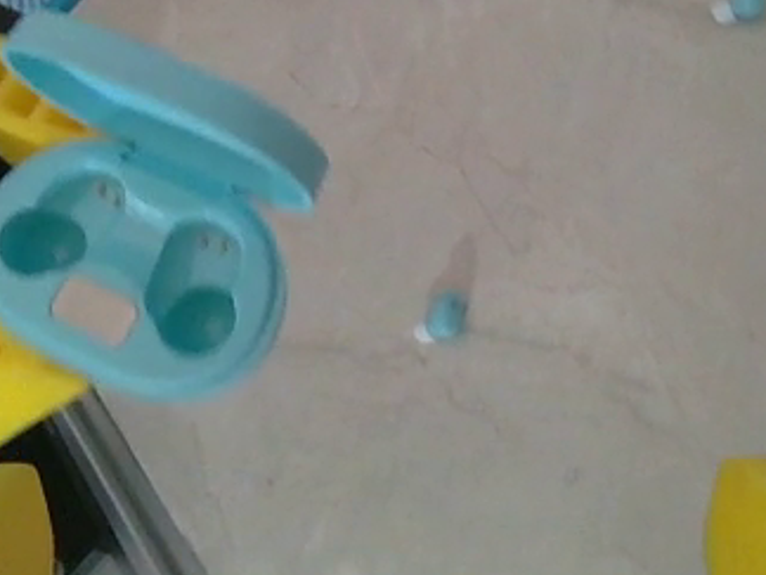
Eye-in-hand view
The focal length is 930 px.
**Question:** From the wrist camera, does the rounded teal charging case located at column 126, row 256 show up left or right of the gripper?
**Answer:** left

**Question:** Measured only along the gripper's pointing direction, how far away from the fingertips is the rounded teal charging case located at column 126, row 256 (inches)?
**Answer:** 2.8

